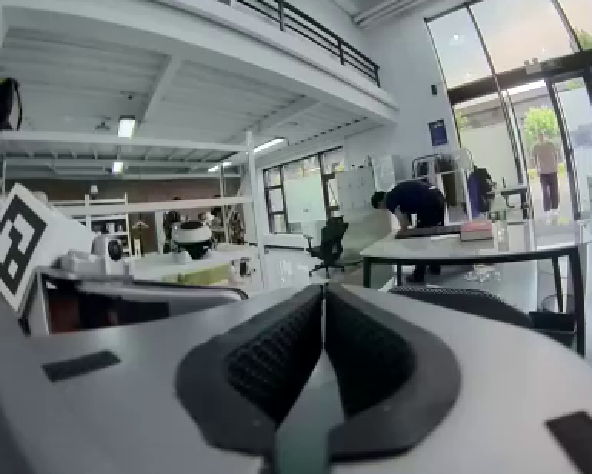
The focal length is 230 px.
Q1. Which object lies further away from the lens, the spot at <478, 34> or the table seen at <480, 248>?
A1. Of the spot at <478, 34> and the table seen at <480, 248>, the one sitting further away is the spot at <478, 34>.

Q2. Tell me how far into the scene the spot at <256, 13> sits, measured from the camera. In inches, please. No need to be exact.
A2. The camera is separated from the spot at <256, 13> by 83 in.

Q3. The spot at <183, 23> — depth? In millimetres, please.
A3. The spot at <183, 23> appears at a camera distance of 1326 mm.

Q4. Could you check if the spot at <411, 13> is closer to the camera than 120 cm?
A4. no

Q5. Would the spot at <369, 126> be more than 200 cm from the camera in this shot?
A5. yes

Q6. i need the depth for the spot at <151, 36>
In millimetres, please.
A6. The z-distance from the camera to the spot at <151, 36> is 1233 mm.

